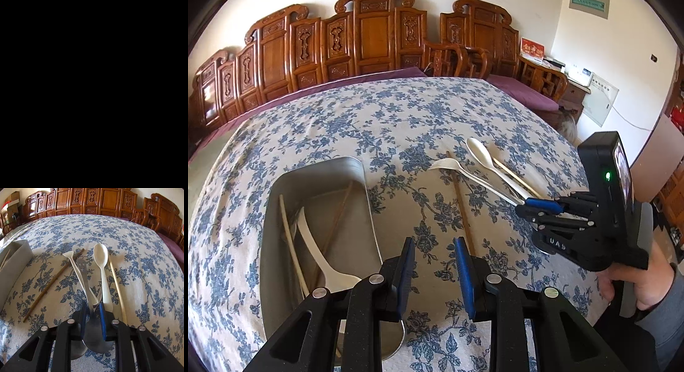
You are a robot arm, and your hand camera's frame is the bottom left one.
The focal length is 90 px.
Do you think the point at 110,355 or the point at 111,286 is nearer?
the point at 110,355

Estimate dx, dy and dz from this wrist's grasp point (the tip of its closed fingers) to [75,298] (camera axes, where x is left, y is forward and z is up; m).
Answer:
(0.029, 0.010, 0.013)

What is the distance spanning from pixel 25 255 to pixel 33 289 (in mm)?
103

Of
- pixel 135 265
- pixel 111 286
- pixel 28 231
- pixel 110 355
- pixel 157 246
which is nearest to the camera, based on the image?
pixel 110 355

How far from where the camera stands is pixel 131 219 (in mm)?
866

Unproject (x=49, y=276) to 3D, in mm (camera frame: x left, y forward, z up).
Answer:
(85, 161, 7)

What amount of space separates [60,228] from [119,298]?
36.8cm

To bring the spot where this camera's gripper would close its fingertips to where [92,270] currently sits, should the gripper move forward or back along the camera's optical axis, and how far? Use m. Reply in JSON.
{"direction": "forward", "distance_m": 0.045}

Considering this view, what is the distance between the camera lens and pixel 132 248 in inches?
9.24

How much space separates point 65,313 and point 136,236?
0.377 m

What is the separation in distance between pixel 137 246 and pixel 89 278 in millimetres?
212

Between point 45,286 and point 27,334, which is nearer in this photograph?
point 27,334

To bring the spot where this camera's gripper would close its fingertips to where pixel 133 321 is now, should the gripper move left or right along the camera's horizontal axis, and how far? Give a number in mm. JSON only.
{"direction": "right", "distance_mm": 62}

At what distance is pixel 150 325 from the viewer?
108 millimetres

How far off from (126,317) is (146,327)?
0.139 ft

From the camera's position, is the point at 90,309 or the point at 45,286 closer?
the point at 90,309

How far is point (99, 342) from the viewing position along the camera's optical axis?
0.080 metres

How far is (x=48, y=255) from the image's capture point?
203mm

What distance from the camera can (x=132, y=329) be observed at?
0.070m

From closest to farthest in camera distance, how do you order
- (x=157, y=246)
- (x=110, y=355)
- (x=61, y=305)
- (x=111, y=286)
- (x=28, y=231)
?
1. (x=110, y=355)
2. (x=61, y=305)
3. (x=111, y=286)
4. (x=157, y=246)
5. (x=28, y=231)

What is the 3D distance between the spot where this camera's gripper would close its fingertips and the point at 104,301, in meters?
0.019

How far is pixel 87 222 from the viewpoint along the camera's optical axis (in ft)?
1.199

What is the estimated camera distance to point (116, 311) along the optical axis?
12.5cm

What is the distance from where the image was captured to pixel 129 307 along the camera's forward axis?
0.129m

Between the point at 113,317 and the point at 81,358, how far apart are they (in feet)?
0.246

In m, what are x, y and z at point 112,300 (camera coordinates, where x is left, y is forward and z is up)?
(-0.033, 0.137, -0.032)

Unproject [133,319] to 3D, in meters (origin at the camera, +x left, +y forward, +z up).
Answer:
(-0.067, 0.117, -0.062)
